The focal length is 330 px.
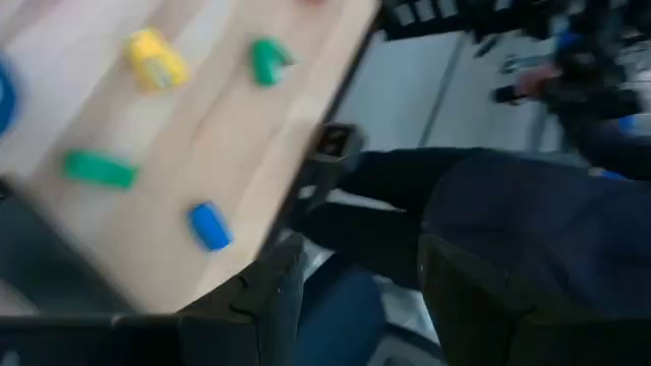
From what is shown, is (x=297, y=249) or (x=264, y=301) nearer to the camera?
(x=264, y=301)

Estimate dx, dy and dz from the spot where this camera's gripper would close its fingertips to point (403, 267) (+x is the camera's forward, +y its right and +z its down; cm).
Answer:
(60.0, 15.2, 15.7)

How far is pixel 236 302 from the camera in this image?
0.207 feet

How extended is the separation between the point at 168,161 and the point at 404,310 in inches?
40.52

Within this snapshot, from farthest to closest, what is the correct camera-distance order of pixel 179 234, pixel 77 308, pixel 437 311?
pixel 179 234 > pixel 77 308 > pixel 437 311

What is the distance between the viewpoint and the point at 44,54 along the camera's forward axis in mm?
187

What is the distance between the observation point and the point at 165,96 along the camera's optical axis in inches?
9.46

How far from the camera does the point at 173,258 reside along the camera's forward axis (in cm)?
26.0

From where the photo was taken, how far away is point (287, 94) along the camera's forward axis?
1.080 feet

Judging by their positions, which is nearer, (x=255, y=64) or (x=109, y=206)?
(x=109, y=206)

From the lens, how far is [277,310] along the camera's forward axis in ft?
0.236

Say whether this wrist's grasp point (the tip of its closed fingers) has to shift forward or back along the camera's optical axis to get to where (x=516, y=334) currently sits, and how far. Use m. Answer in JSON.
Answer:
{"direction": "back", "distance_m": 0.051}

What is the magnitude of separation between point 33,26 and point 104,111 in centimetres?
5.4

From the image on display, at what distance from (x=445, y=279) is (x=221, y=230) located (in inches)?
8.30

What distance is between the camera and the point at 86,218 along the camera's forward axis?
21.2 centimetres

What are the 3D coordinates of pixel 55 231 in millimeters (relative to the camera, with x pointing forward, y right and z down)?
(201, -168, 28)

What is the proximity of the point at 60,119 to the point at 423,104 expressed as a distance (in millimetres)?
1717

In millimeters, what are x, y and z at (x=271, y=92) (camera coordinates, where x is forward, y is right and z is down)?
(313, -54, -90)

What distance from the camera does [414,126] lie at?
169.5 cm

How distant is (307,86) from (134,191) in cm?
19.7

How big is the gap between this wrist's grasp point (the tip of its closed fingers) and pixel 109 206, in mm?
194

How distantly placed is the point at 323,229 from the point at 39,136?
0.696 metres

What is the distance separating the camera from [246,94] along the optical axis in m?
0.294

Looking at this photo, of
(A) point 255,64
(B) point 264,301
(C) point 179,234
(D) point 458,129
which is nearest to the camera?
(B) point 264,301

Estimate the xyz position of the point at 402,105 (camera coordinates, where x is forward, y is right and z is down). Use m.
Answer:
(1.582, 0.357, -0.390)

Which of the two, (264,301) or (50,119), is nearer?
(264,301)

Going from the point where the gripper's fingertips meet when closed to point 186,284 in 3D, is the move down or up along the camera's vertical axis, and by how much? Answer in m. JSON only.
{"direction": "down", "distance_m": 0.062}
